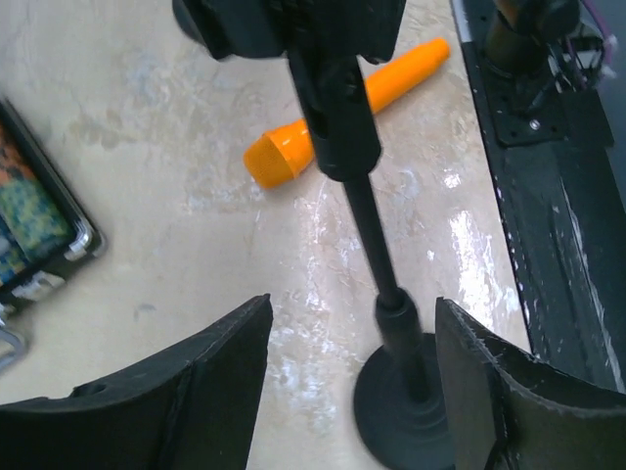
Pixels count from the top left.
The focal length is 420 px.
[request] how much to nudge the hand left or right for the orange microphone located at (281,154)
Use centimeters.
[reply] 7.3 centimeters left
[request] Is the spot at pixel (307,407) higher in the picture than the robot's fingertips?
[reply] no
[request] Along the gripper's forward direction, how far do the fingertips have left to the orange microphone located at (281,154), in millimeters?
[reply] 218 millimeters
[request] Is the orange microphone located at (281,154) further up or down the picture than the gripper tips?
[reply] up
